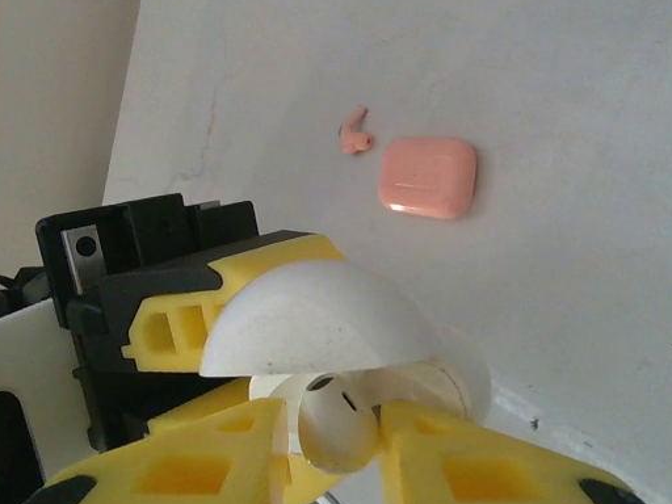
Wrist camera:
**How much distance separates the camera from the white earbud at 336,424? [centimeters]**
Approx. 8.7 cm.

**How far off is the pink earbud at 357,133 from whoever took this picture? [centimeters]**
Approx. 33.5 cm.

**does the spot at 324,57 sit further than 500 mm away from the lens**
No.

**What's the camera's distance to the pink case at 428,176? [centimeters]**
Approx. 28.6 cm.

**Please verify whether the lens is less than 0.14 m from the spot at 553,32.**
No.

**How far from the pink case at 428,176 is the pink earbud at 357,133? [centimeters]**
Approx. 7.1 cm.

